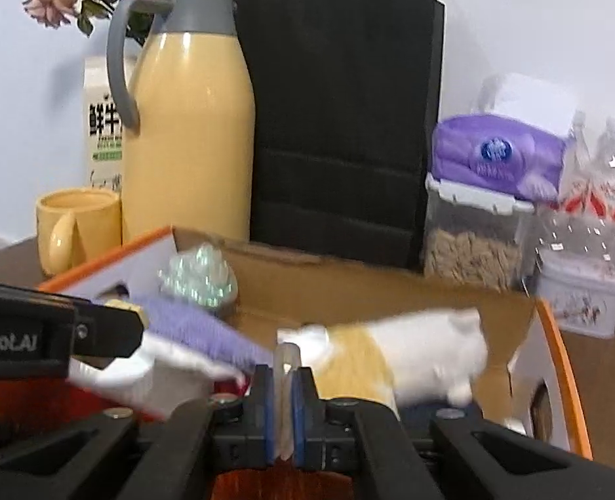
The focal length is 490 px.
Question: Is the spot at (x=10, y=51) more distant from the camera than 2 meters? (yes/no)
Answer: no

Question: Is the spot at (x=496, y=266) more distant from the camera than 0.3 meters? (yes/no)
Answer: yes

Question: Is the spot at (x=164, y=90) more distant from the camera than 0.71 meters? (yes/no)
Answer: no

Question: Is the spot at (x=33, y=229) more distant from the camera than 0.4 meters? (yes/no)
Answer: yes

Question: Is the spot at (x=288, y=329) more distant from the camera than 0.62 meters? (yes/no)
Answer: no

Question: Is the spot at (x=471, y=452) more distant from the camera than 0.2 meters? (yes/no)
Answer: no

